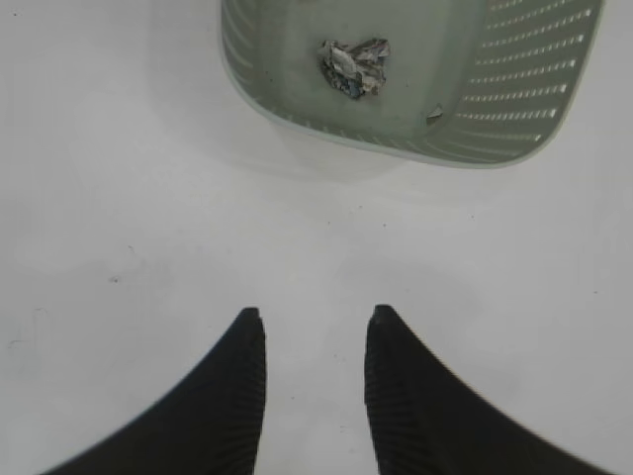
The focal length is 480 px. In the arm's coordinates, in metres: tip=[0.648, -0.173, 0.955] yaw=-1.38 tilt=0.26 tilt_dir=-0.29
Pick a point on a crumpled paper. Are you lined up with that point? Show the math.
Crumpled paper: pixel (351, 61)
Where the gripper would land: (273, 208)
Error right in the picture ≈ 0.039 m
Error up in the picture ≈ 0.078 m
Picture right, in the arm's axes = (cos(yaw), sin(yaw)) = (cos(-1.38), sin(-1.38)) = (0.190, -0.982)
Picture up, in the arm's axes = (-sin(yaw), cos(yaw)) = (0.982, 0.190)
Move = error right × picture right + error up × picture up = 0.039 × (0.190, -0.982) + 0.078 × (0.982, 0.190) = (0.084, -0.023) m
Goal = tip + move = (0.648, -0.173) + (0.084, -0.023) = (0.732, -0.196) m
Distance to move = √(0.084² + (-0.023)²) = 0.087 m
Lined up (within 0.02 m)? 0.087 ≥ 0.02, so no
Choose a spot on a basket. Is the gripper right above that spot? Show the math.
Basket: pixel (515, 110)
Where the gripper would land: (273, 208)
Error right in the picture ≈ 0.114 m
Error up in the picture ≈ 0.053 m
Picture right, in the arm's axes = (cos(yaw), sin(yaw)) = (cos(-1.38), sin(-1.38)) = (0.190, -0.982)
Picture up, in the arm's axes = (-sin(yaw), cos(yaw)) = (0.982, 0.190)
Move = error right × picture right + error up × picture up = 0.114 × (0.190, -0.982) + 0.053 × (0.982, 0.190) = (0.074, -0.102) m
Goal = tip + move = (0.648, -0.173) + (0.074, -0.102) = (0.722, -0.275) m
Distance to move = √(0.074² + (-0.102)²) = 0.126 m
Lined up (within 0.02 m)? 0.126 ≥ 0.02, so no
